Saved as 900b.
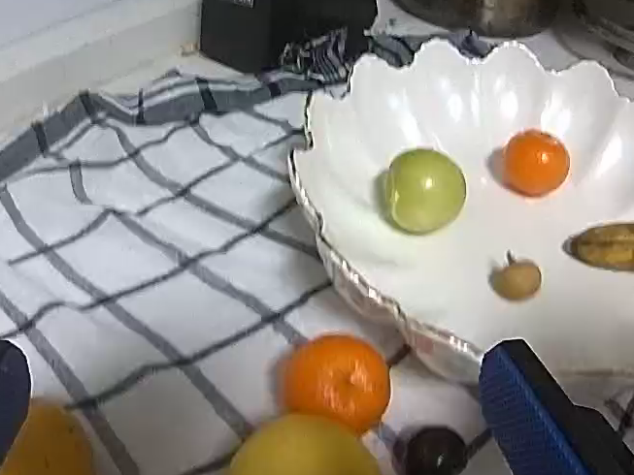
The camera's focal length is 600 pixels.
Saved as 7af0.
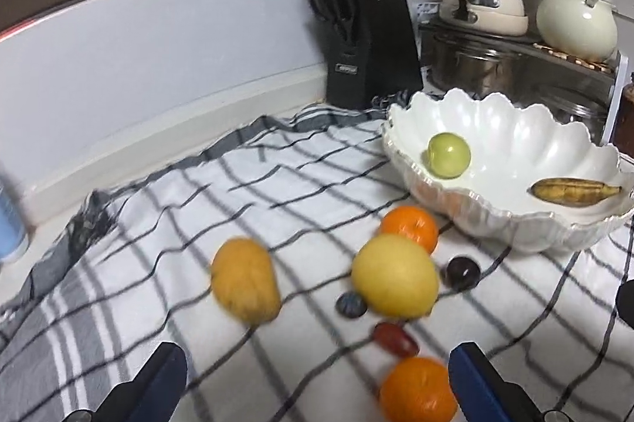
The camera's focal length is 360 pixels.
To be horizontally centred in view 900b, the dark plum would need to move left.
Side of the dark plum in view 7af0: right.
